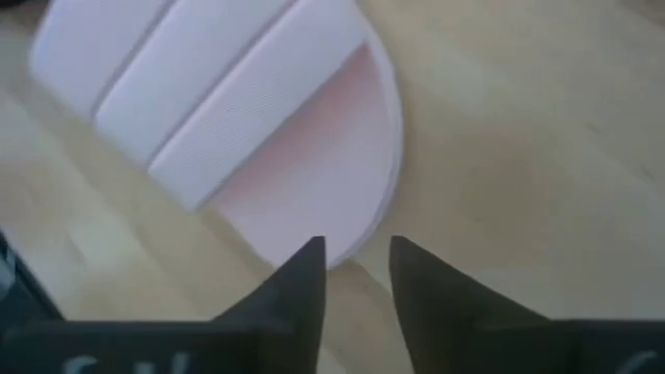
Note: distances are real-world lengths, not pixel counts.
How far is the spot at pixel column 115, row 62 located from the spot at pixel column 509, row 263?
Answer:
About 0.153 meters
Is the spot at pixel column 491, row 118 or the spot at pixel column 398, row 293 the nearer one?
Answer:
The spot at pixel column 398, row 293
Can you tell how far the spot at pixel column 657, row 217 is from the camera?
Answer:
About 0.105 meters
How far is the spot at pixel column 397, row 163 from where the picture was taken?
Answer:
About 0.130 meters
I want to know how far the spot at pixel column 509, row 263 is from the camera.
Answer:
About 0.124 meters
Check whether the distance from the camera to the spot at pixel column 115, row 62 exceeds 0.15 meters. Write 1 for yes and 0 for no.
Answer:
0
Compute the depth of the spot at pixel column 579, row 169 in camera coordinates.
Answer:
About 0.112 meters
